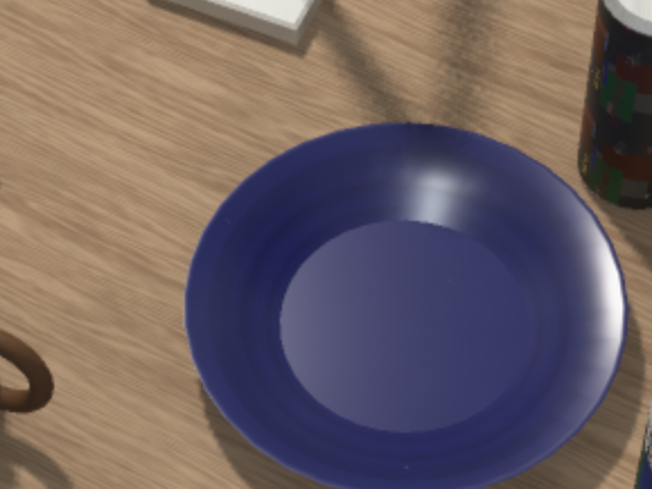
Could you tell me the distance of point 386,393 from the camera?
1.008m

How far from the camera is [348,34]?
1.123m

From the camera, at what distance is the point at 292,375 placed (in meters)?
1.012

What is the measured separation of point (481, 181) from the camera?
1056 millimetres

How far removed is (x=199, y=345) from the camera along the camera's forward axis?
1001mm

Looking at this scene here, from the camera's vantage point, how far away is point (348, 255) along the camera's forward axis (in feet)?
3.436
